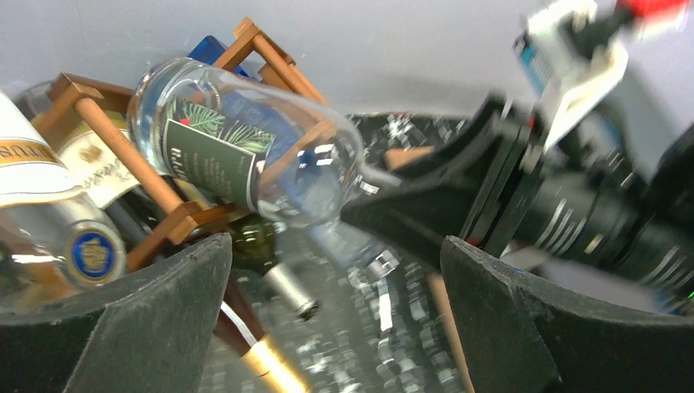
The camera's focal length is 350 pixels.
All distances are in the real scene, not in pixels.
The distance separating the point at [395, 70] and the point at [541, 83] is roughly 45.0 centimetres.
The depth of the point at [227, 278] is 14.4 centimetres.
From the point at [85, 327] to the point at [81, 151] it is 25.6 centimetres.
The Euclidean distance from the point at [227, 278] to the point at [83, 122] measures 20.3 centimetres.
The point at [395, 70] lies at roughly 60.1 centimetres from the camera.
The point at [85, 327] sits 6.4 centimetres from the camera.
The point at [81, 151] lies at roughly 26.3 centimetres from the camera.
